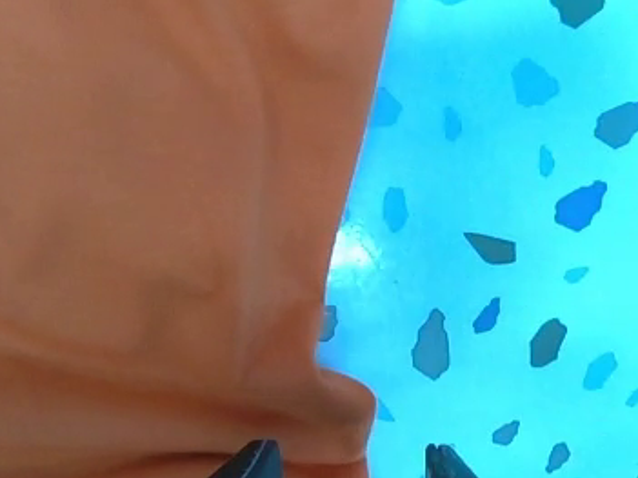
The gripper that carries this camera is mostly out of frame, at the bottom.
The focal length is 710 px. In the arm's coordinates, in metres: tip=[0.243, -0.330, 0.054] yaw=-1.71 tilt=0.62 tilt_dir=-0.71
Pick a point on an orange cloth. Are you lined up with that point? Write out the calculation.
Orange cloth: pixel (80, 111)
Going straight down, the gripper lands at: (311, 403)
Gap right in the image ~ -0.045 m
Gap up in the image ~ 0.067 m
Image right, in the arm's axes = (cos(yaw), sin(yaw)) = (cos(-1.71), sin(-1.71)) = (-0.139, -0.990)
Image up, in the arm's axes = (-sin(yaw), cos(yaw)) = (0.990, -0.139)
Move = gap right * image right + gap up * image up = -0.045 * (-0.139, -0.990) + 0.067 * (0.990, -0.139) = (0.073, 0.035) m
Target = tip + move = (0.243, -0.330) + (0.073, 0.035) = (0.316, -0.295) m
Distance to move = sqrt(0.073**2 + 0.035**2) = 0.081 m
Lined up (within 0.02 m)? 0.081 >= 0.02, so no
